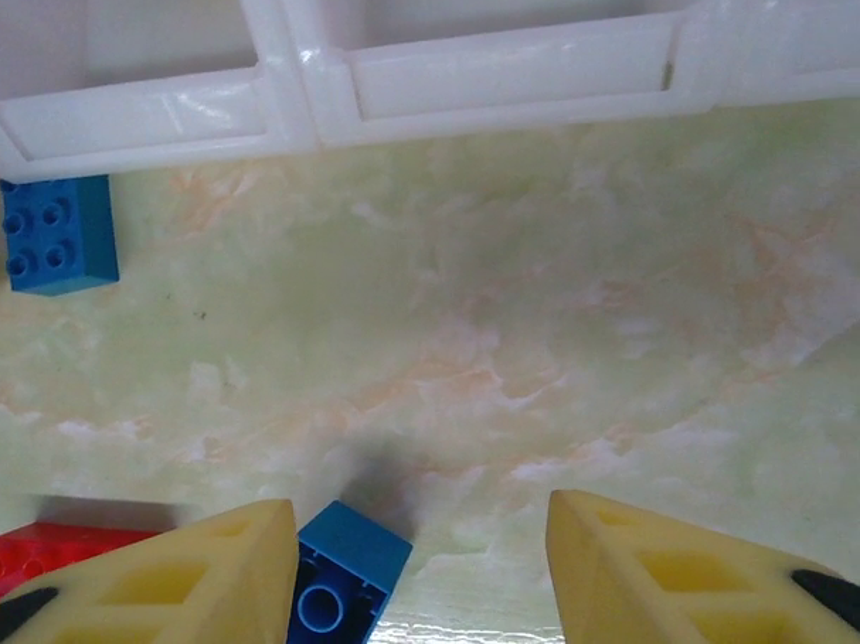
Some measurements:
Prompt: If the image is covered over from the bottom upward, is the blue lego at [58, 225] hidden before the red lego at [40, 548]?
1. no
2. yes
Response: 1

Prompt: Turn the image upside down: which of the red lego at [40, 548] or the blue lego at [58, 225] would now appear higher?
1. the blue lego
2. the red lego
Response: 2

